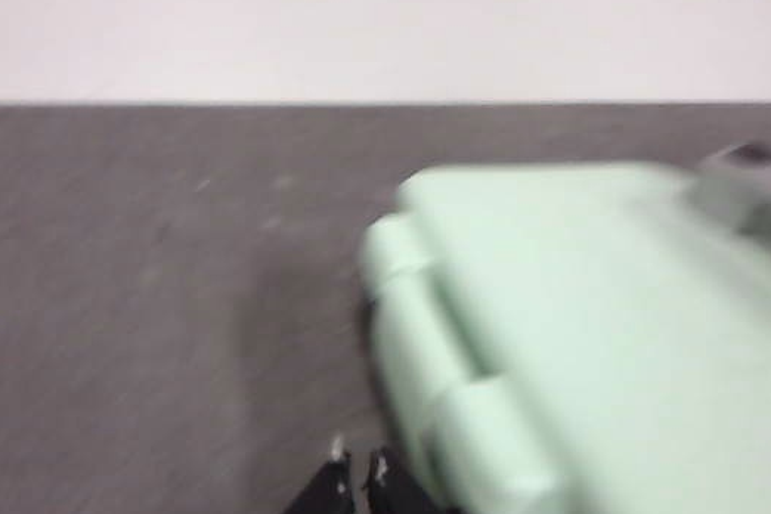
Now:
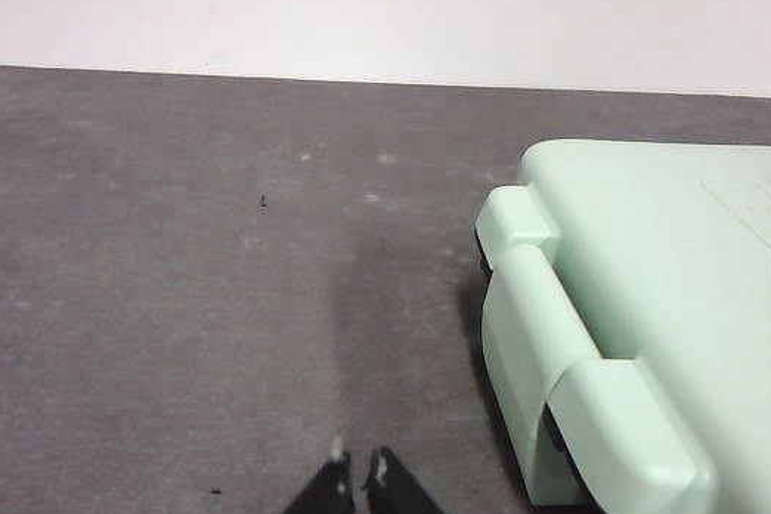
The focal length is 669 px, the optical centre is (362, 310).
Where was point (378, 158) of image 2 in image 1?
[275, 183]
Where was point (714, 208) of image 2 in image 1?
[567, 229]
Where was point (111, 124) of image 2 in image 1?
[1, 160]
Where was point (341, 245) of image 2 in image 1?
[243, 273]
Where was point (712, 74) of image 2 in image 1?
[582, 87]
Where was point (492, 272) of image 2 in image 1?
[375, 301]
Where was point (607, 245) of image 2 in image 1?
[475, 270]
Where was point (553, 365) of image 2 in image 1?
[431, 384]
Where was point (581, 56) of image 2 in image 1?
[463, 75]
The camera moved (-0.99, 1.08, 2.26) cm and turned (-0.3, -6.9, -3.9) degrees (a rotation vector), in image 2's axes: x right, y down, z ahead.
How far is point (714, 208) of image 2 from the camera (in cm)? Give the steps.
Same point in image 1: (567, 229)
Lens distortion: small
With the camera's turn undone = (567, 229) rotated by (0.3, 6.9, 3.9) degrees = (665, 239)
Parallax in x = 665 - 714 = -49 px
Pixels from centre = 665 - 362 = 303 px
Depth = (focal length × move right - pixels from centre × move ahead) / parallax = (669 × (-0.99) - 303 × 2.26) / (-49) = (-662.31 - 684.78) / (-49) = -1347.09 / (-49) = 27.5 cm
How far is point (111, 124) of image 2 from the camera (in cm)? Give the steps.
Same point in image 1: (1, 160)
Lens distortion: small
With the camera's turn undone = (1, 160) rotated by (0.3, 6.9, 3.9) degrees = (109, 144)
Parallax in y = 144 - 124 = 20 px
Pixels from centre = 144 - 310 = -166 px
Depth = (focal length × move down - pixels from centre × move ahead) / parallax = (669 × 1.08 - (-166) × 2.26) / 20 = (722.52 - (-375.16)) / 20 = 1097.68 / 20 = 54.9 cm
